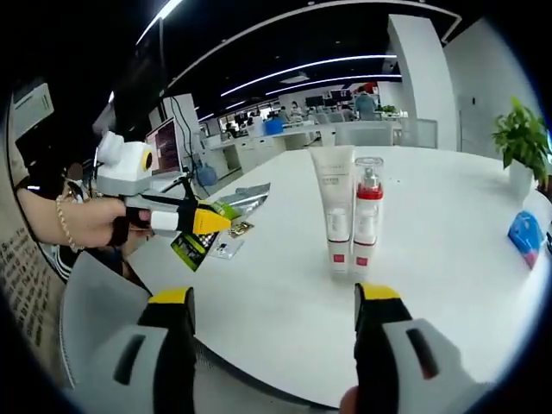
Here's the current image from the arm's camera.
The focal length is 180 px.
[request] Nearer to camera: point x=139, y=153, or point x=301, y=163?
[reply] Point x=139, y=153
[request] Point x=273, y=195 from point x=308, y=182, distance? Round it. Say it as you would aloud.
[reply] Fourteen centimetres
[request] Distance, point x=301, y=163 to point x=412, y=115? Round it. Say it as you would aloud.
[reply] Two hundred twenty-nine centimetres
